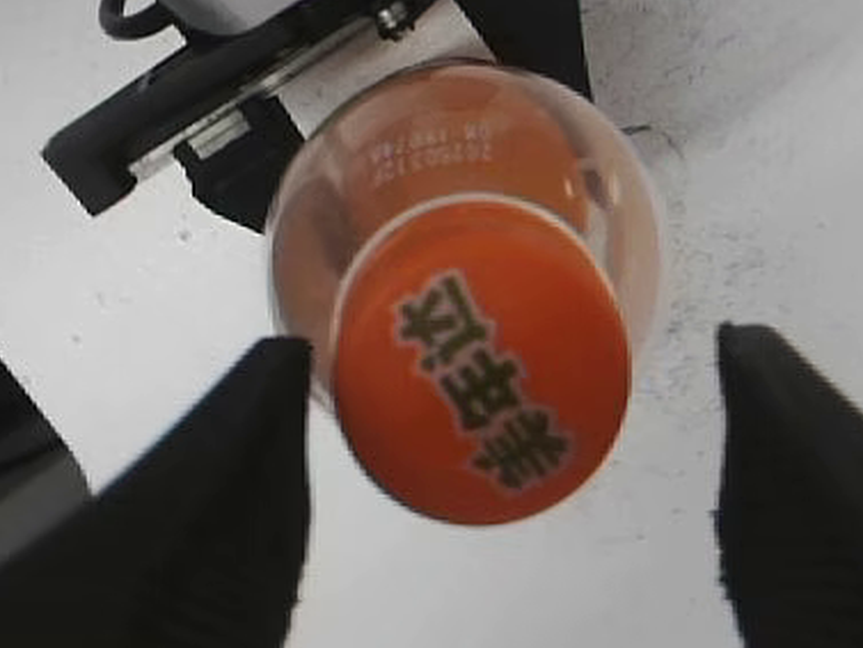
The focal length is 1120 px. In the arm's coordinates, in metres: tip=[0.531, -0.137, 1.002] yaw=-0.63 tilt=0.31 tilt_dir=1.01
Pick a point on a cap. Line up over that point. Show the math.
Cap: at (479, 376)
Spot straight below the gripper: (517, 425)
Offset right in the image: about -0.003 m
Offset up in the image: about 0.010 m
Image right, in the arm's axes = (cos(yaw), sin(yaw)) = (cos(-0.63), sin(-0.63)) = (0.808, -0.589)
Image up, in the arm's axes = (-sin(yaw), cos(yaw)) = (0.589, 0.808)
Move = offset right * image right + offset up * image up = -0.003 * (0.808, -0.589) + 0.010 * (0.589, 0.808) = (0.003, 0.010) m
Goal = tip + move = (0.531, -0.137) + (0.003, 0.010) = (0.534, -0.127) m
Distance to move = sqrt(0.003^2 + 0.010^2) = 0.010 m
Lined up before the move (within 0.02 m)? 0.010 < 0.02, so yes
